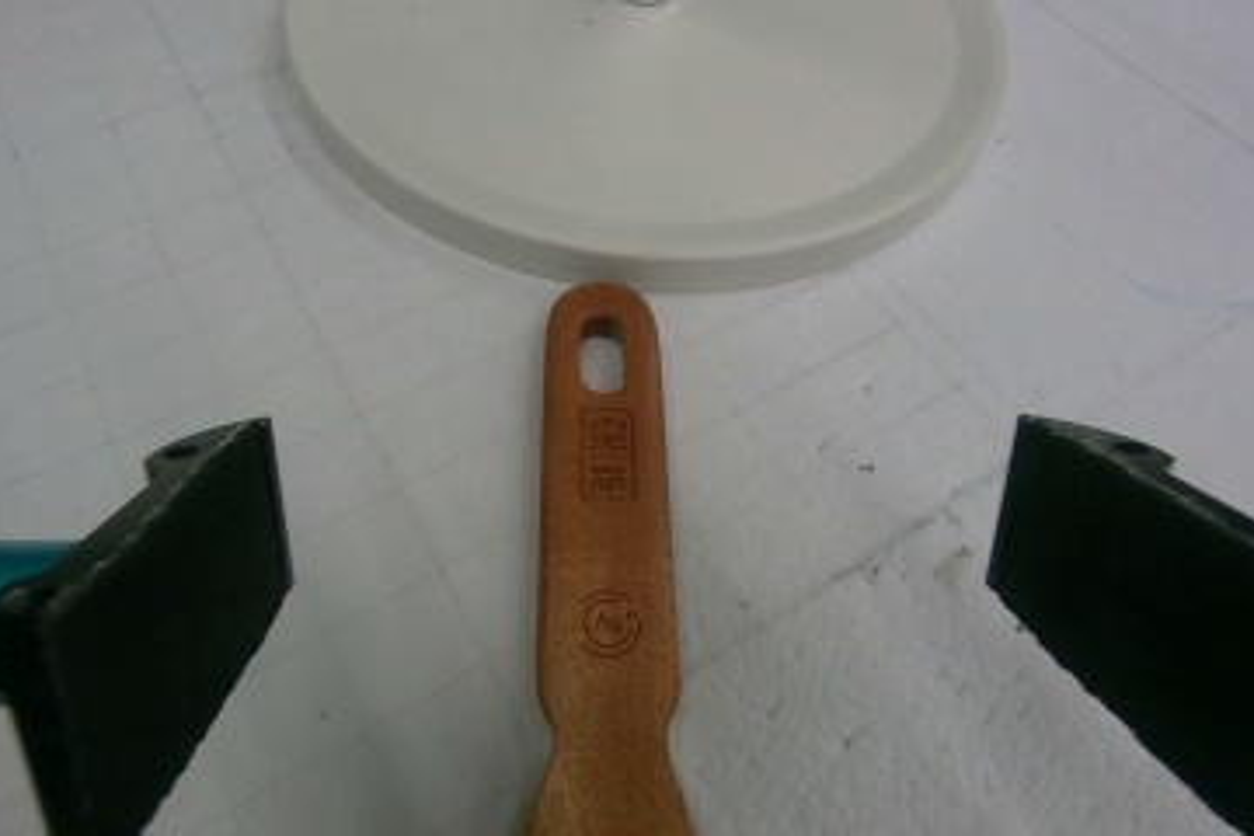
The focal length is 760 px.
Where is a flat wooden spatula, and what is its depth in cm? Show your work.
Position in the image: (611, 576)
Opposite edges: (541, 560), (674, 560)
Apparent span = 674 - 541 = 133 px
True span ~ 2.4 cm
Distance = focal length * true span / apparent span = 760 * 2.4 / 133 = 13.7 cm
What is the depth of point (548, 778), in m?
0.122
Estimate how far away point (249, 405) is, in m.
0.161
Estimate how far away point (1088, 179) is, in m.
0.203
